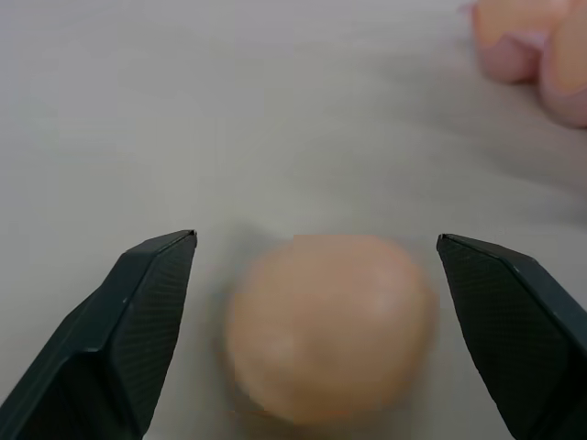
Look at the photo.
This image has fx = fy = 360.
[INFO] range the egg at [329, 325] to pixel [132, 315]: 4.0 centimeters
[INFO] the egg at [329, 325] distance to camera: 7.8 centimeters
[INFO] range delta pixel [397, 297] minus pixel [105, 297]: 2.2 centimeters
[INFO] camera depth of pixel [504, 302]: 7.1 centimeters
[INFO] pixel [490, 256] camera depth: 7.6 centimeters
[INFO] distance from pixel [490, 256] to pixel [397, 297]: 2.2 centimeters
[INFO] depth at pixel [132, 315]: 6.3 centimeters
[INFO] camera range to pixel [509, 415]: 7.0 centimeters
